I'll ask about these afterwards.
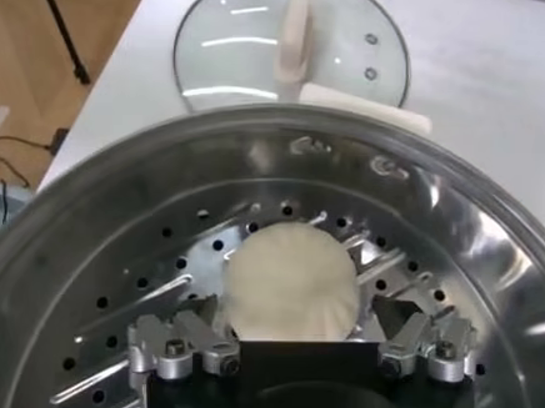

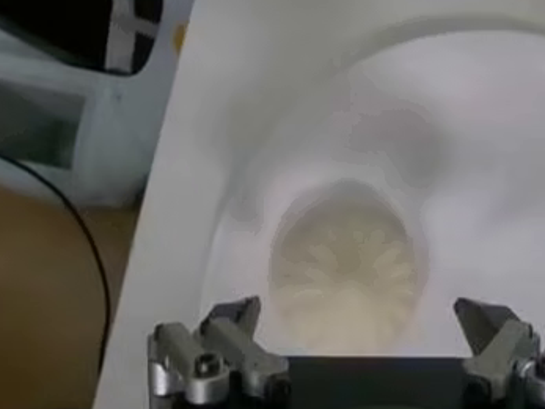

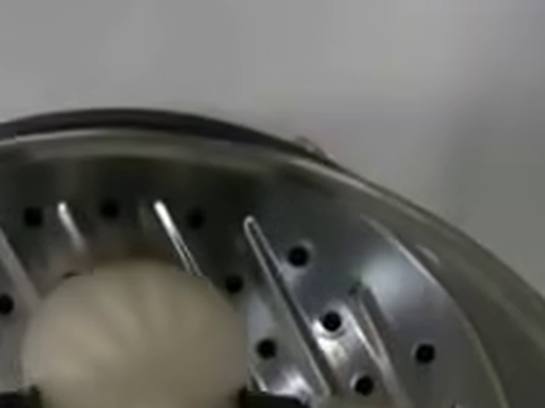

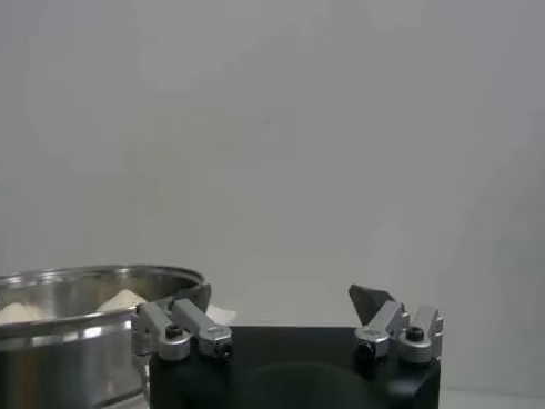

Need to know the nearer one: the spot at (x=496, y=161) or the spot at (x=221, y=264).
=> The spot at (x=496, y=161).
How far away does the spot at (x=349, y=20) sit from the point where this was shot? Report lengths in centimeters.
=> 61.6 cm.
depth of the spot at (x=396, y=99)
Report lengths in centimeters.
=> 60.2 cm.
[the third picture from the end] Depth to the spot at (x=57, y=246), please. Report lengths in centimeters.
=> 110.8 cm.
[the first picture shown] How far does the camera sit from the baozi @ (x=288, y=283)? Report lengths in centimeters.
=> 20.2 cm.
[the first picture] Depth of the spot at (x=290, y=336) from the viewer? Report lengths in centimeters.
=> 20.2 cm.
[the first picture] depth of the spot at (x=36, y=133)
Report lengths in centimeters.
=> 130.9 cm.
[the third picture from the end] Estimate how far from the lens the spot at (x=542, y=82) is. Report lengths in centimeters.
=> 27.8 cm.
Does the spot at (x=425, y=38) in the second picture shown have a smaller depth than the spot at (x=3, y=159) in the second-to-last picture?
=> No.
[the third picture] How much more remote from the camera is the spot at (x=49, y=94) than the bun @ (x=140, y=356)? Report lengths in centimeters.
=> 15.3 cm.
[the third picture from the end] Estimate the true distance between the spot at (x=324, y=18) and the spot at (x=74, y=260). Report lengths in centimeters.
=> 92.1 cm.
